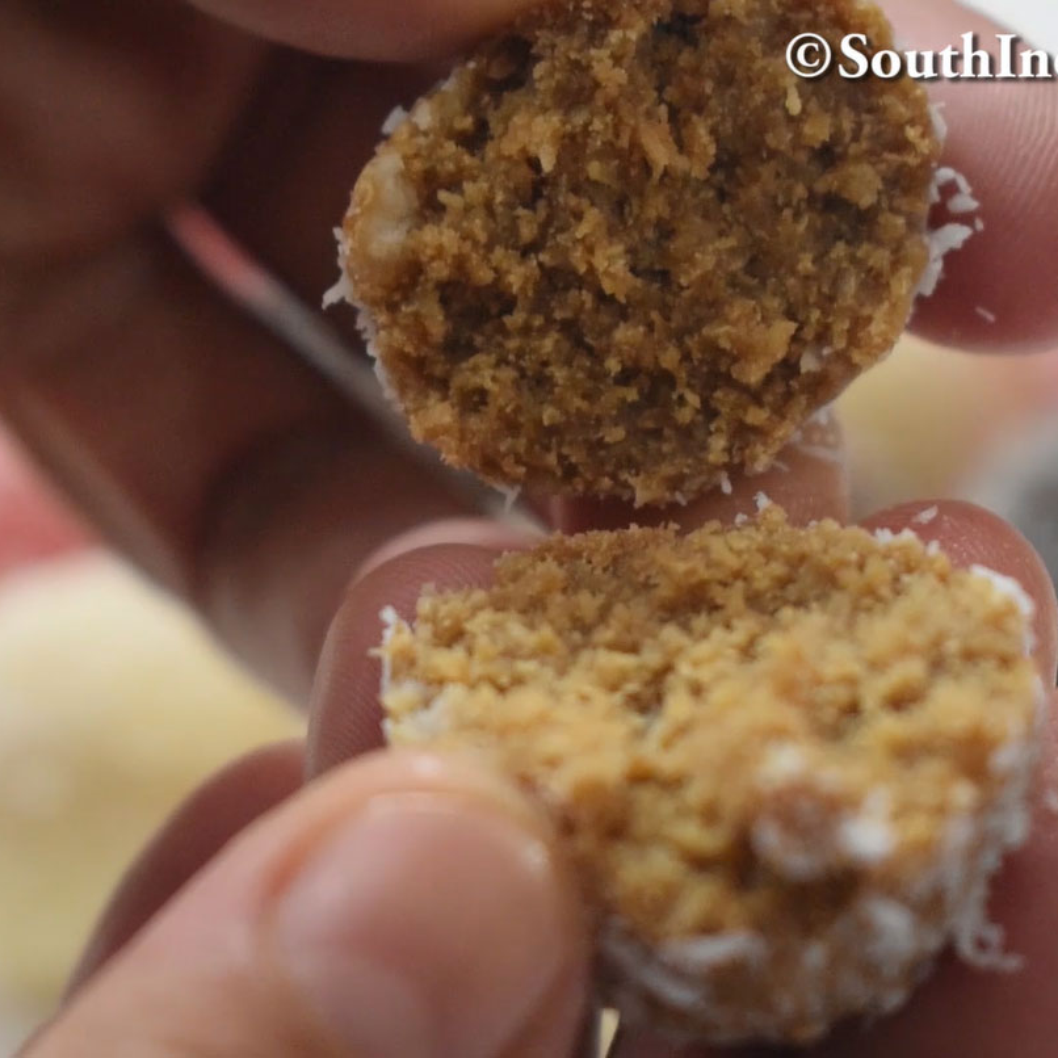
1. Teleop here, how wide is the coconut ladoo half held in fingers at <748, 756> so I can set the jaws?
Around 0.031 meters across.
2. Please report the distance between the lens and the coconut ladoo half held in fingers at <748, 756>.
Looks like 0.107 meters.
